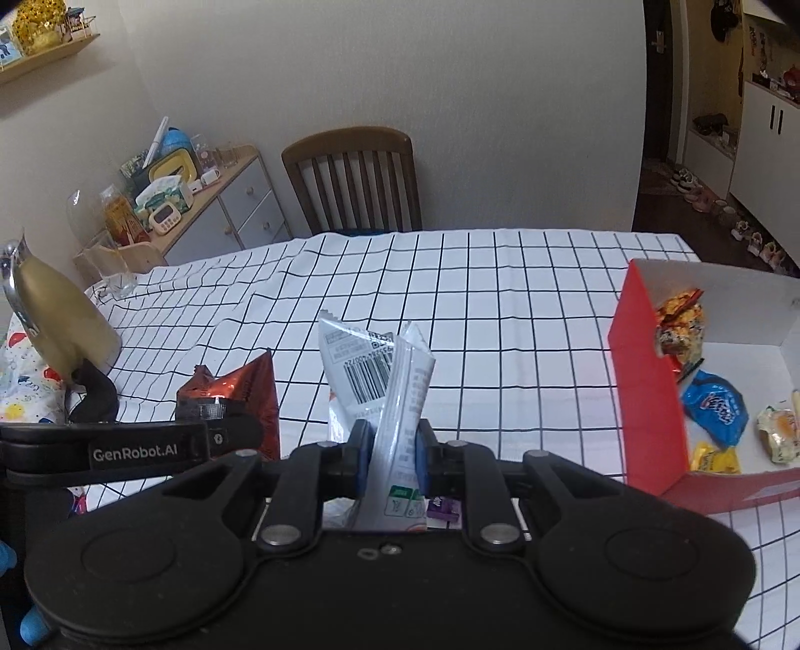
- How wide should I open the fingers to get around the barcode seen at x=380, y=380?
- 1.5 cm.
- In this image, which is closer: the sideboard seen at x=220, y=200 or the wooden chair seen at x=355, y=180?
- The sideboard.
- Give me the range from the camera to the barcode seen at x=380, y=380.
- 12.9 cm.
